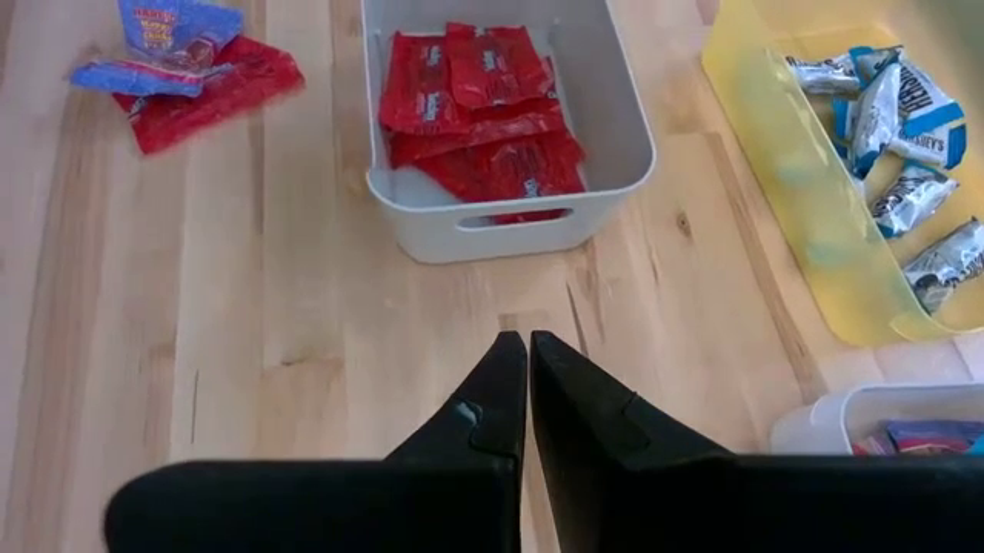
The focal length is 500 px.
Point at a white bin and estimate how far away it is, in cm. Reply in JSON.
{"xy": [446, 232], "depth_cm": 24.9}
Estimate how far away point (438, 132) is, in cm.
29.5
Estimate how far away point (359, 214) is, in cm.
30.6
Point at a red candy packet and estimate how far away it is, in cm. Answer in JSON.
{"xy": [500, 74], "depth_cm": 30.5}
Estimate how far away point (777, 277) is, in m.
0.309
